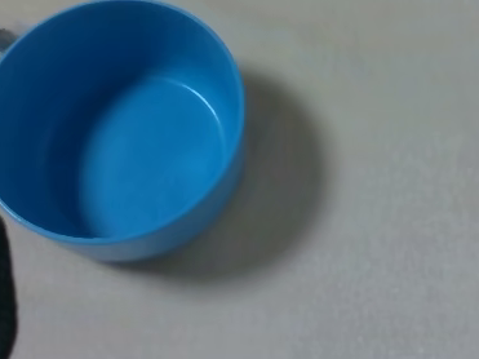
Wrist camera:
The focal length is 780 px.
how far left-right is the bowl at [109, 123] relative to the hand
0.084 meters to the left.

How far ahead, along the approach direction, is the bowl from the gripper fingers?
0.253 meters.

